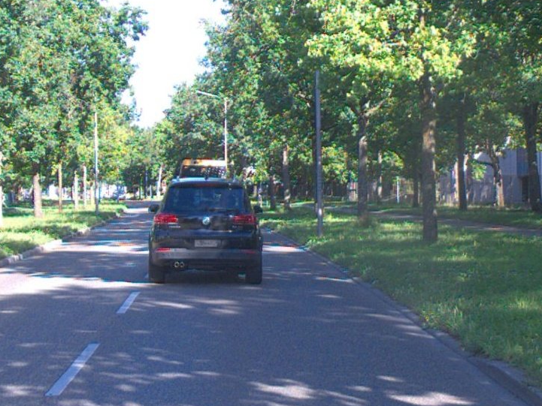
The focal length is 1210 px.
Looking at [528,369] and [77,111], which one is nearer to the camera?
[528,369]

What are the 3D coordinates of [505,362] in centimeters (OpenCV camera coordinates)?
(199, 129, 1033)

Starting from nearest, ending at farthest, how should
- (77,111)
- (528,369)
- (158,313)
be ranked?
1. (528,369)
2. (158,313)
3. (77,111)

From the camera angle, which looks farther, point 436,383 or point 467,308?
point 467,308

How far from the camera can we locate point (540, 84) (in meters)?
41.4

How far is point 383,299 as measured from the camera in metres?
17.0

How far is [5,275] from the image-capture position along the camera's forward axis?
24.1 meters

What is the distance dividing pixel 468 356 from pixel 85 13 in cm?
4660

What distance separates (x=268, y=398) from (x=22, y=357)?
327 cm

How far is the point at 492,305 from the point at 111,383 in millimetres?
5748

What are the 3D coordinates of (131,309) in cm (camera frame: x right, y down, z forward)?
(-179, 130, 1560)

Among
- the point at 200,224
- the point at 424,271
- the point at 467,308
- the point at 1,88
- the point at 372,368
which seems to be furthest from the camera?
the point at 1,88

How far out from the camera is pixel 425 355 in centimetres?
1139

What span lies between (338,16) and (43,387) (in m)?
15.9

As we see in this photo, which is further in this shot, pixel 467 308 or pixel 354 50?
pixel 354 50

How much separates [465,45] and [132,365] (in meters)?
16.7

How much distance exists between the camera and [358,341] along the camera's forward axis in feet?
40.9

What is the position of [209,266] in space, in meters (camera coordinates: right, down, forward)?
(-0.95, 0.93, 18.54)

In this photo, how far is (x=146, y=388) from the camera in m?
9.60

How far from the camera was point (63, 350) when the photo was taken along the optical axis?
11771 millimetres

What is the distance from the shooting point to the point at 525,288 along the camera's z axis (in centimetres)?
1628

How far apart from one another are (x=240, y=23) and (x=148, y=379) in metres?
32.5

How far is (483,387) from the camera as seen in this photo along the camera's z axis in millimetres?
9608
